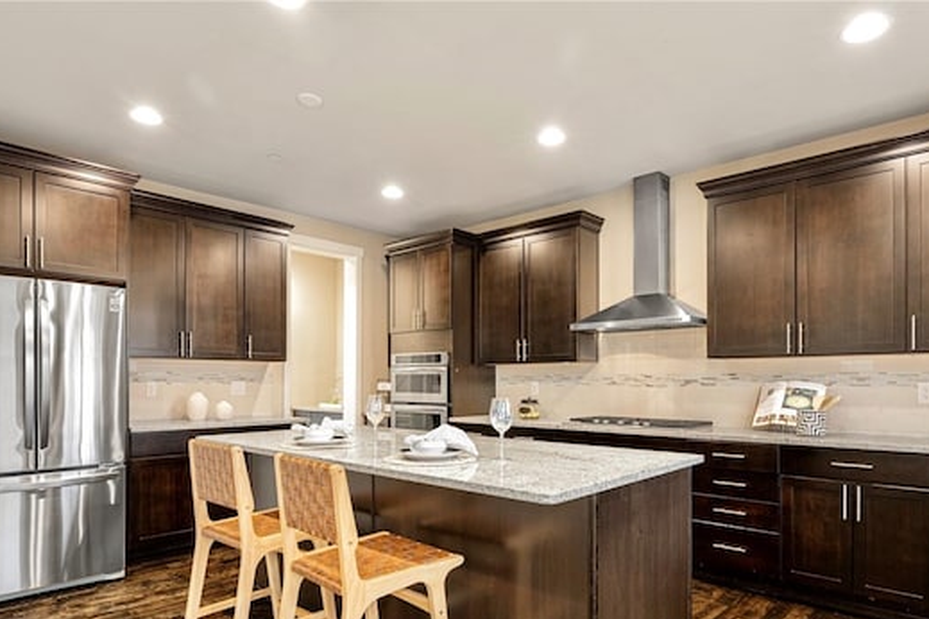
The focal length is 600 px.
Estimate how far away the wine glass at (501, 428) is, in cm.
232.8
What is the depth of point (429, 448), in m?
2.230
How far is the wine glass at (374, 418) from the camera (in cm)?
277.3
